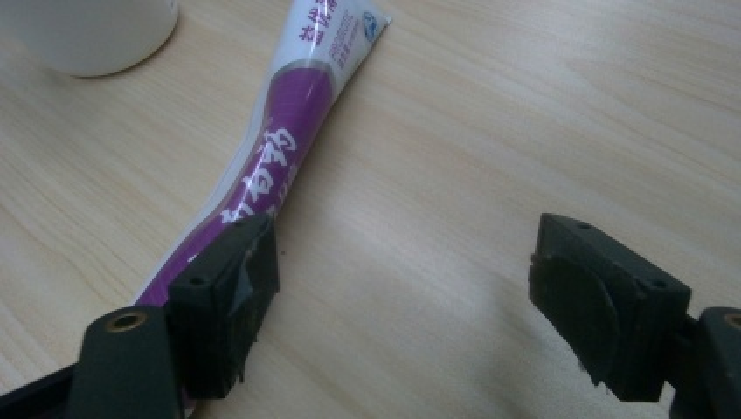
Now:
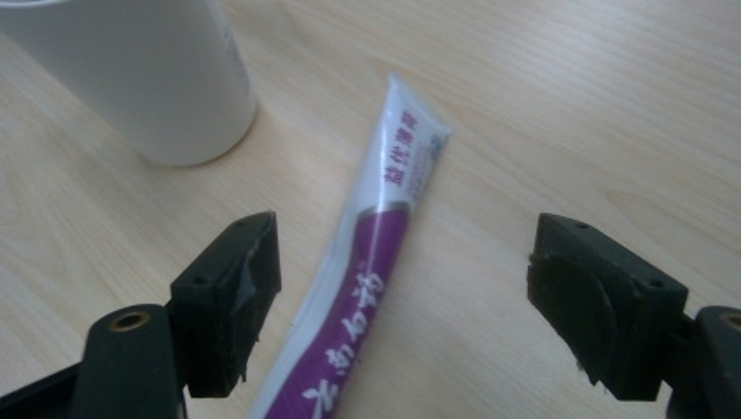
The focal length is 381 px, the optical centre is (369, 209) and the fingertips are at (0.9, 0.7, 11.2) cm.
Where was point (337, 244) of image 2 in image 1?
[252, 122]
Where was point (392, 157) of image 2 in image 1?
[309, 18]
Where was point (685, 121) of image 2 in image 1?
out of view
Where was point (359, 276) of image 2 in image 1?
[265, 133]
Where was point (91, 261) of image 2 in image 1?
out of view
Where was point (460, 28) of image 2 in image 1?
out of view
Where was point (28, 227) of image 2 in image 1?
out of view
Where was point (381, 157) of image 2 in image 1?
[298, 18]
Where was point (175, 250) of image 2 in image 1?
[80, 159]
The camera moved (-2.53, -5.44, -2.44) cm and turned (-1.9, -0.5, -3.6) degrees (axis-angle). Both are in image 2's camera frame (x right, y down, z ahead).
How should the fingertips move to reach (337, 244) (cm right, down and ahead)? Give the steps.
Same point in image 1: (252, 122)
Lens distortion: small
Corrected for the turn = (252, 122) rotated by (1.9, 0.5, 3.6) degrees = (261, 102)
Parallax in y = 102 - 244 = -142 px
Pixels from centre = 102 - 209 = -107 px
Depth = (focal length * move down - pixels from centre * move ahead) / parallax = (381 * (-5.44) - (-107) * (-2.44)) / (-142) = (-2072.64 - 261.08) / (-142) = -2333.72 / (-142) = 16.4 cm
Right of the camera = (x - centre x) * depth / focal length = (337 - 369) * 16.4 / 381 = -1.4 cm
Down from the camera = (y - centre y) * depth / focal length = (244 - 209) * 16.4 / 381 = 1.5 cm
From the fingertips = (right, down, depth) - fingertips = (-1.4, 1.5, 16.4) - (0.9, 0.7, 11.2) = (-2.3, 0.8, 5.2) cm
Between the fingers? no
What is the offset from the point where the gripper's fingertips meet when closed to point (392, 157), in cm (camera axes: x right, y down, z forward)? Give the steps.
Same point in image 1: (309, 18)
Lens distortion: small
Corrected for the turn = (309, 18) rotated by (1.9, 0.5, 3.6) degrees = (324, -1)
Parallax in y = -1 - 157 = -158 px
Pixels from centre = -1 - 209 = -210 px
Depth = (focal length * move down - pixels from centre * move ahead) / parallax = (381 * (-5.44) - (-210) * (-2.44)) / (-158) = (-2072.64 - 512.4) / (-158) = -2585.04 / (-158) = 16.4 cm
Right of the camera = (x - centre x) * depth / focal length = (392 - 369) * 16.4 / 381 = 1.0 cm
Down from the camera = (y - centre y) * depth / focal length = (157 - 209) * 16.4 / 381 = -2.2 cm
From the fingertips = (right, down, depth) - fingertips = (1.0, -2.2, 16.4) - (0.9, 0.7, 11.2) = (0.1, -2.9, 5.2) cm
Between the fingers? no
